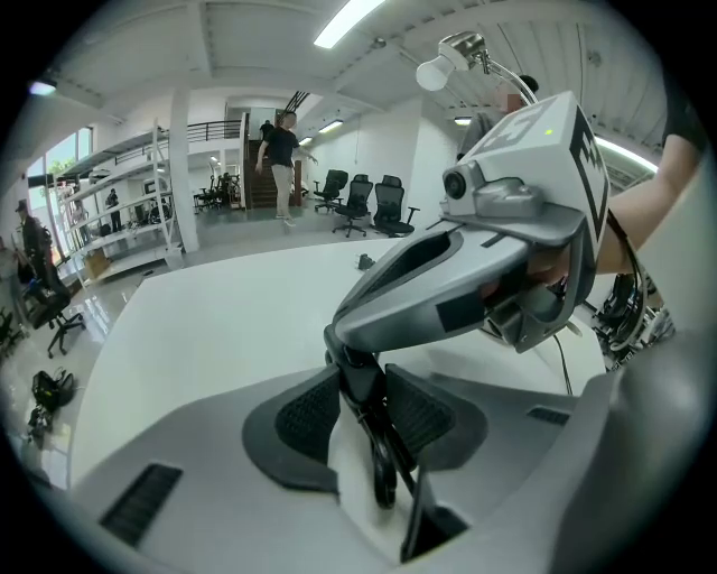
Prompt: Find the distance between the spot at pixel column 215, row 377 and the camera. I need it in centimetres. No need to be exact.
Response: 12 centimetres

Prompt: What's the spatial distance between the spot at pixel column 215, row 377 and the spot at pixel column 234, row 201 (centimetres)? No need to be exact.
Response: 564 centimetres

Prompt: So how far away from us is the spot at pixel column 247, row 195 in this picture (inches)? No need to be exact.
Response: 139 inches

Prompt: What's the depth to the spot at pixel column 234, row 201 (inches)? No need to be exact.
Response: 153 inches

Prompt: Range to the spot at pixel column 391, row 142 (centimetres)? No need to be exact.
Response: 272 centimetres

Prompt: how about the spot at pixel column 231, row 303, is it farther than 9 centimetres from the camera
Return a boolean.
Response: true

